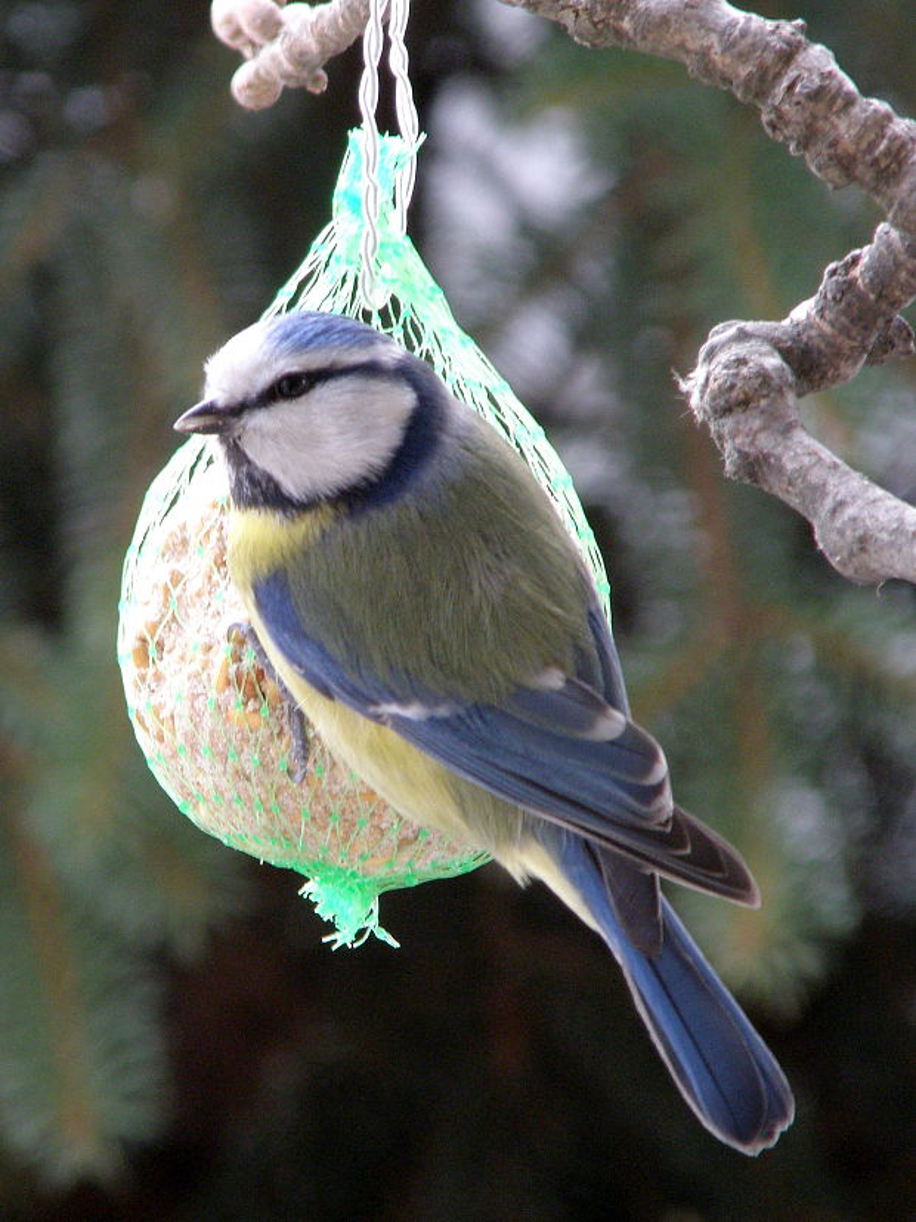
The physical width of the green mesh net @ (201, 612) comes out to 59 millimetres.
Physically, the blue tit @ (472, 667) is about 112 millimetres in length.
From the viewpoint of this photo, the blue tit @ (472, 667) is 290 millimetres away.
